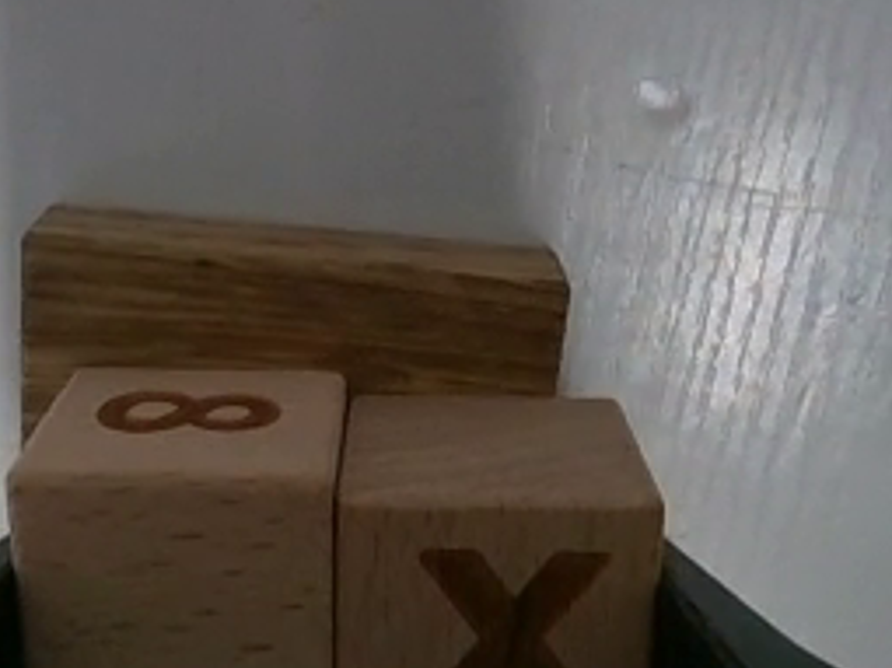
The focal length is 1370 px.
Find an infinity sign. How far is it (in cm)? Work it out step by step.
Location: (124, 414)
Endpoints: (99, 412), (278, 412)
Size in the image = 278 - 99 = 179 px
Physical size ≈ 1.8 cm
Distance = focal length · physical size / size in the image = 1370 · 1.8 / 179 = 13.8 cm
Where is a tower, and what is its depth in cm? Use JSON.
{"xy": [299, 299], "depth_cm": 14.7}
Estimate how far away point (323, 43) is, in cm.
15.1
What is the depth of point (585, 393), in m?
0.168
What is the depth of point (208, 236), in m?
0.150
